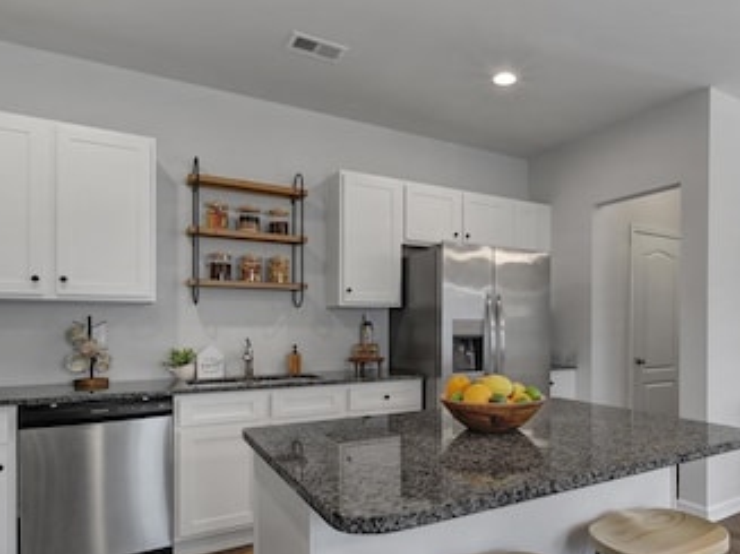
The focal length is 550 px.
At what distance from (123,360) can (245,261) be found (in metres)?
0.91

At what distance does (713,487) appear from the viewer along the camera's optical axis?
3.06 meters

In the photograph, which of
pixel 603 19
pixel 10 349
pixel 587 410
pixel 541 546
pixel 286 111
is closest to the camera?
pixel 541 546

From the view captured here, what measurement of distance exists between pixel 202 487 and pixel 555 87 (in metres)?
3.12

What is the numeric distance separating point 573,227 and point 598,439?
3.17 m

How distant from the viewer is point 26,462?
2742mm

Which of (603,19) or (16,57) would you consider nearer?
(603,19)

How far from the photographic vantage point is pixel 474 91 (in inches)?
141

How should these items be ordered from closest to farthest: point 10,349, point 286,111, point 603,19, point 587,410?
point 587,410, point 603,19, point 10,349, point 286,111

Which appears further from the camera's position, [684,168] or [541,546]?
[684,168]

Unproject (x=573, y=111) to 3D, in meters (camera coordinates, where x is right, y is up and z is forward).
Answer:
(1.46, 1.15, 3.78)

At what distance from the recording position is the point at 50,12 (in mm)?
3108

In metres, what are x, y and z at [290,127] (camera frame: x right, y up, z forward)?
(-0.48, 1.00, 4.05)

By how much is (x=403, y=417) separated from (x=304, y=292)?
208cm

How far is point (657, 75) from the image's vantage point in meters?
3.15

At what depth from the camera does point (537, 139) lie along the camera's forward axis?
4.37 meters

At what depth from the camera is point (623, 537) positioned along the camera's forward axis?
4.39ft

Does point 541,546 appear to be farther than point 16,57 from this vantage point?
No

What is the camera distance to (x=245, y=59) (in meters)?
3.42

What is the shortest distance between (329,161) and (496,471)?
324 centimetres

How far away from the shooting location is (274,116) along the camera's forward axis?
13.1ft

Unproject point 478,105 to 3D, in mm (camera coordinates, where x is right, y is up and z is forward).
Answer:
(782, 1157, 3790)

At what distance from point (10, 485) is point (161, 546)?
2.39ft
